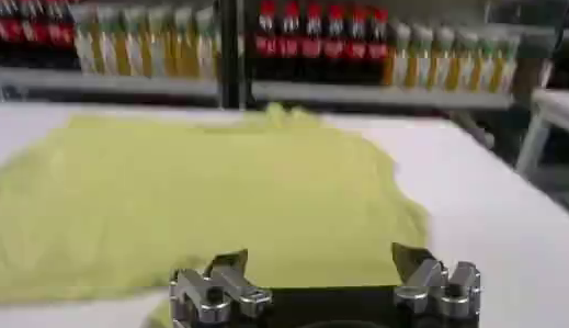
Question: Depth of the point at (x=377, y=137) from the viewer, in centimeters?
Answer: 49.8 cm.

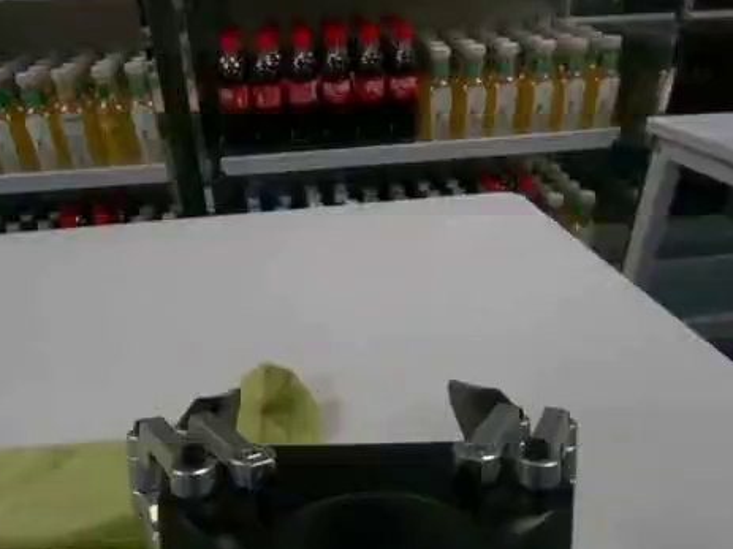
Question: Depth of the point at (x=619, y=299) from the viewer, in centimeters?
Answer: 47.3 cm.

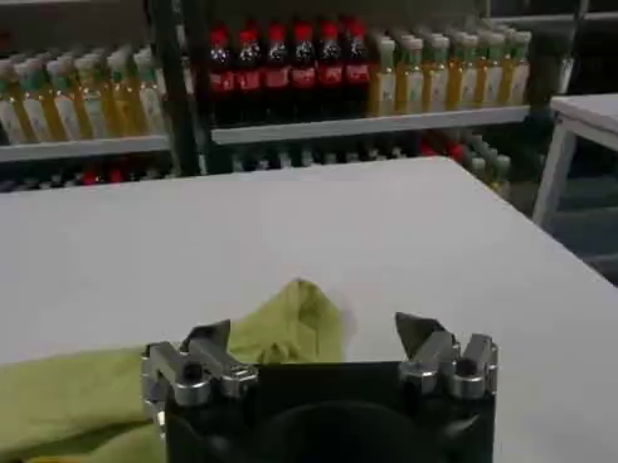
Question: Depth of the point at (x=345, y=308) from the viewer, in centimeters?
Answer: 37.3 cm.

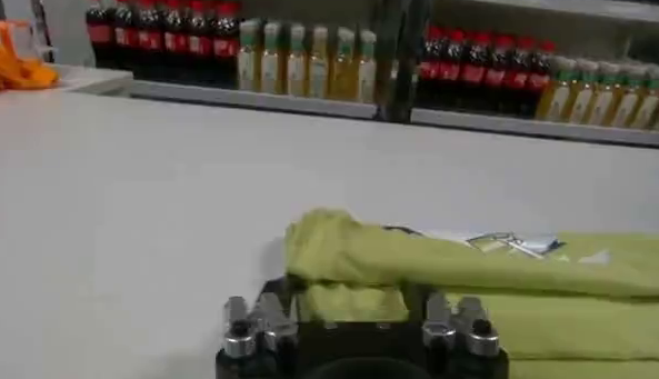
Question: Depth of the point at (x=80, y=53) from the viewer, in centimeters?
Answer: 128.3 cm.

